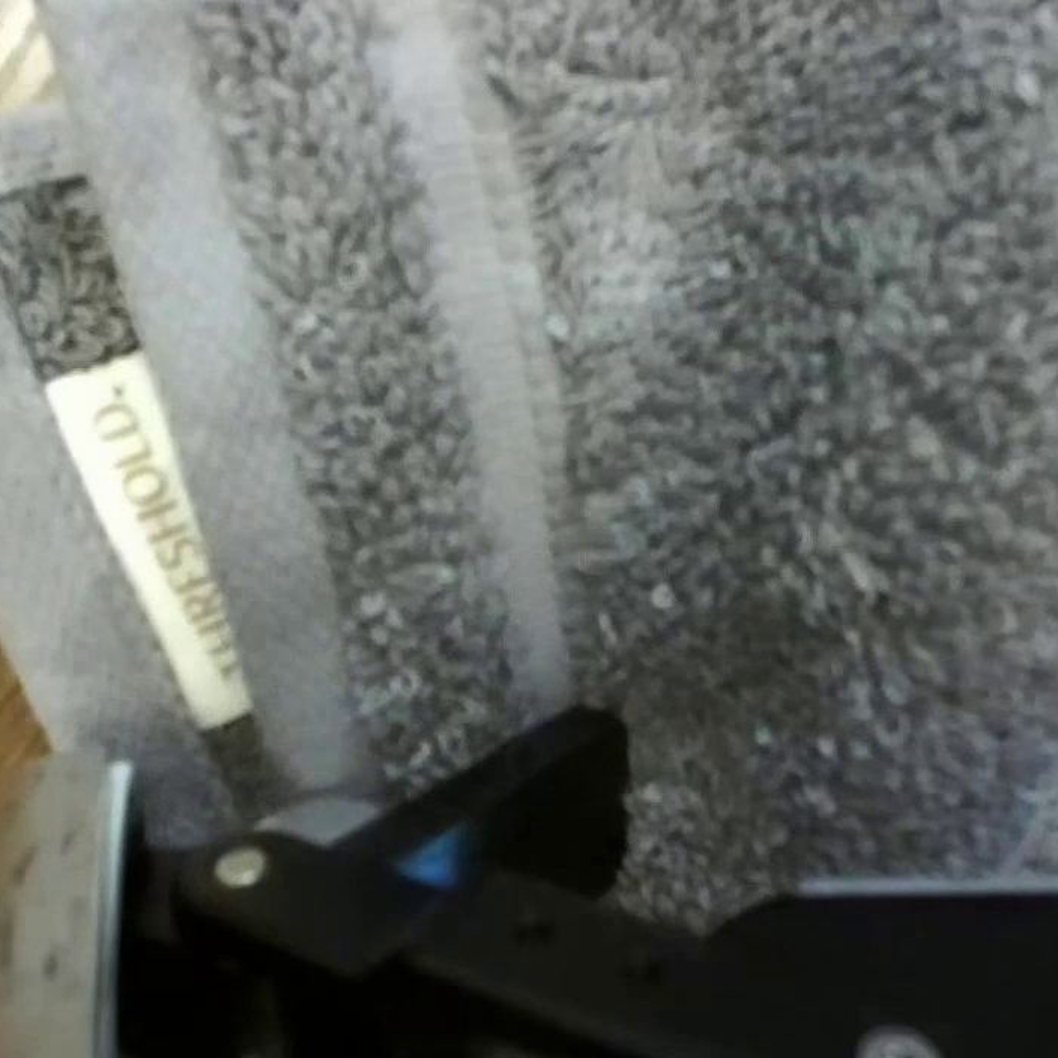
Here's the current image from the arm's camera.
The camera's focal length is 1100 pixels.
**If this photo were flipped vertically, which side would the cloth @ (861,353) be on, right or left?**
Right.

**Would the cloth @ (861,353) be on the left or right hand side of a person looking over the camera's shoulder?**
Right.

